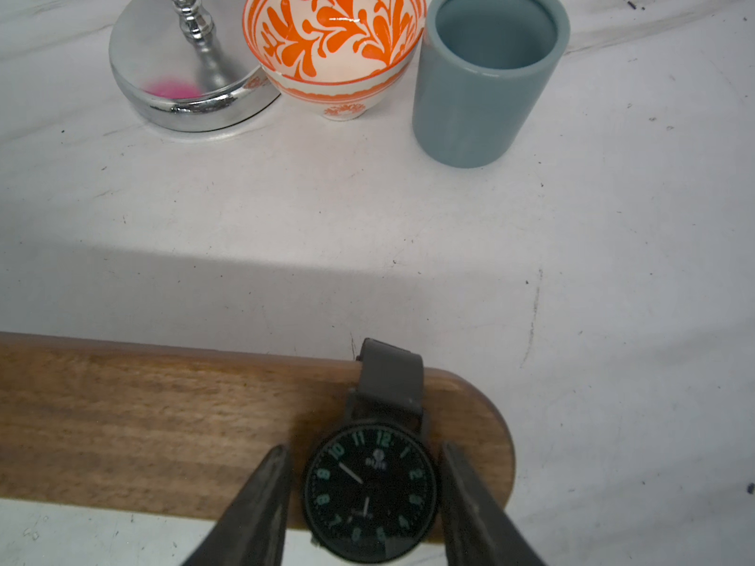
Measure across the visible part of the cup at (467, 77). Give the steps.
True size ≈ 7.0 cm
Opposite edges: (417, 71), (543, 88)
Apparent size = √((543 − 417)² + (88 − 71)²) = 127 px
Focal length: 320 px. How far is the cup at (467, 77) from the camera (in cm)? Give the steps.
Distance from the camera = focal length × true size / apparent size = 320 × 7.0 / 127 = 17.6 cm
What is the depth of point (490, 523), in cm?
6.5
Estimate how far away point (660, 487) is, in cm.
16.6
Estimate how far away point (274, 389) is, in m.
0.10
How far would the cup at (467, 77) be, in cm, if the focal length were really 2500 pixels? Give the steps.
Distance from the camera = focal length × true size / apparent size = 2500 × 7.0 / 127 = 137.8 cm
